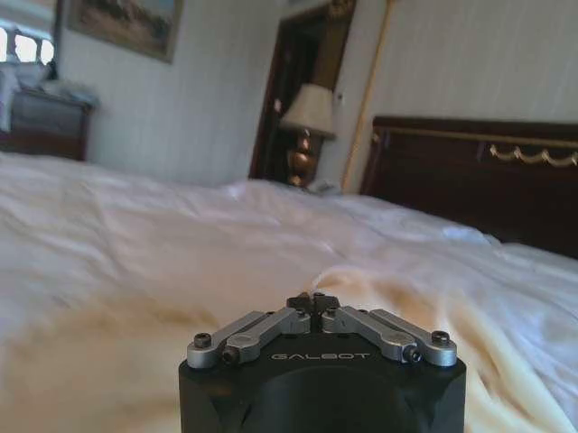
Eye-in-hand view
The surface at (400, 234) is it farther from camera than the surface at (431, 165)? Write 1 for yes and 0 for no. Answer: 0
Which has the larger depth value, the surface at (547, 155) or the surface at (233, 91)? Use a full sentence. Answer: Depth comparison of the surface at (547, 155) and the surface at (233, 91): the farther is the surface at (233, 91).
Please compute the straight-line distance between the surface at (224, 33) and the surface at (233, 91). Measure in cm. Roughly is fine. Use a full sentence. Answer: The 3D distance between the surface at (224, 33) and the surface at (233, 91) comes to 52 centimetres.
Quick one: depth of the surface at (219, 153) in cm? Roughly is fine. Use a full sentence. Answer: From the lens, the surface at (219, 153) is about 364 centimetres away.
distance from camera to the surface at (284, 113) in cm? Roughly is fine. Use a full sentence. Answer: Looking through the camera, the surface at (284, 113) is about 368 centimetres away.
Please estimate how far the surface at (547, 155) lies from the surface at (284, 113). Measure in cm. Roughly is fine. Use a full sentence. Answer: Measured in 3D, the distance from the surface at (547, 155) to the surface at (284, 113) is 264 centimetres.
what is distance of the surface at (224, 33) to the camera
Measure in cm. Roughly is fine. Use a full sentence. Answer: From the lens, the surface at (224, 33) is about 335 centimetres away.
